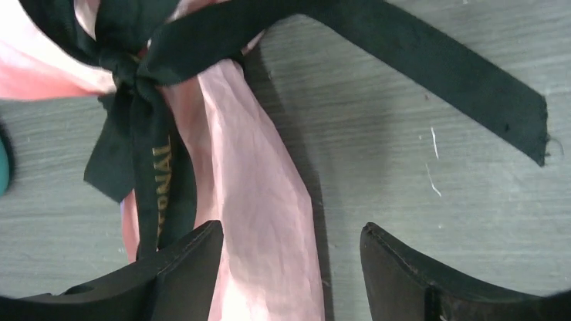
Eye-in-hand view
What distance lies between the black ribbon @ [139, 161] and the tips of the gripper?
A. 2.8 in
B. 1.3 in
A
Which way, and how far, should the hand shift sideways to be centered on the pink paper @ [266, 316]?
Left: 0.5 in
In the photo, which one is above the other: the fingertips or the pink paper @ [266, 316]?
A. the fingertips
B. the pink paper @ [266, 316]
A
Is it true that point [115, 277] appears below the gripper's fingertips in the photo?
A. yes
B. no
A
